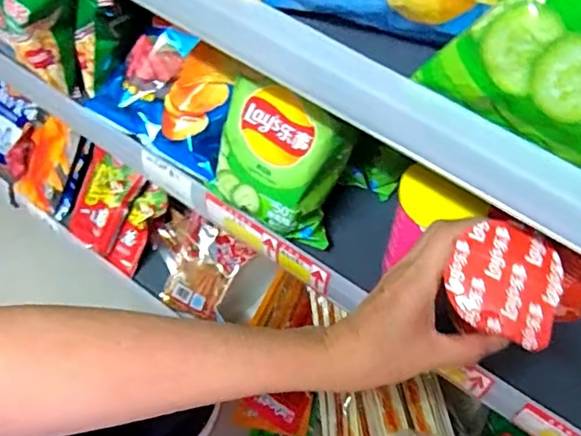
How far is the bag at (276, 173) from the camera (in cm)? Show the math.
Edges: (299, 96), (264, 226)
Actual size ≈ 11.5 cm
Apparent size = √((299 − 264)² + (226 − 96)²) = 135 px
Focal length ≈ 540 px
Distance from the camera = focal length × actual size / apparent size = 540 × 11.5 / 135 = 46.0 cm
